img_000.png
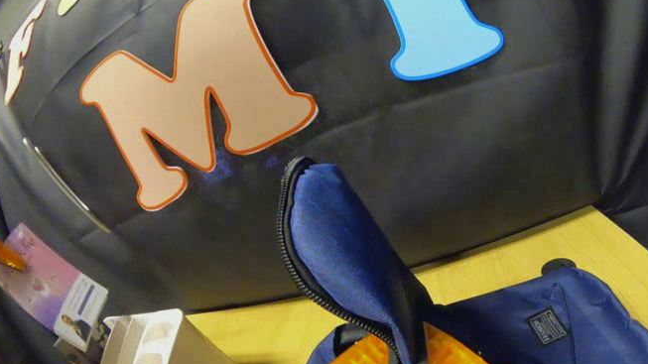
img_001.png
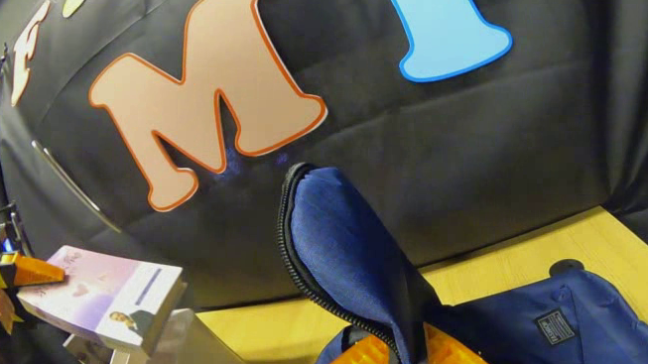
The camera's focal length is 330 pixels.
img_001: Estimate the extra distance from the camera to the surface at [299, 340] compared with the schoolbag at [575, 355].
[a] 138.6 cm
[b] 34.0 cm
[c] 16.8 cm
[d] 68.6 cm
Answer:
[b]
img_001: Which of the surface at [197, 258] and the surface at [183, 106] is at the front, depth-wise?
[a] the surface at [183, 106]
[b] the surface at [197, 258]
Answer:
[a]
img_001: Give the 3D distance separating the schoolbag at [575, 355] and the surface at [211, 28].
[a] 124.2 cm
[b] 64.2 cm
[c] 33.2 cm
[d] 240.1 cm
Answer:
[b]
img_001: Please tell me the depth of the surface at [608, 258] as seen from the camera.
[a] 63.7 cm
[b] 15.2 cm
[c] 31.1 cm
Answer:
[c]
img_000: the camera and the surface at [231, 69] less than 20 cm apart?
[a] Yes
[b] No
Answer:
[b]
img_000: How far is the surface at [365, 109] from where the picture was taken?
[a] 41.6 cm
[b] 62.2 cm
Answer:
[a]
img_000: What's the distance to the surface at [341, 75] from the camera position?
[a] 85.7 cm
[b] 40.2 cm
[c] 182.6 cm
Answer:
[b]
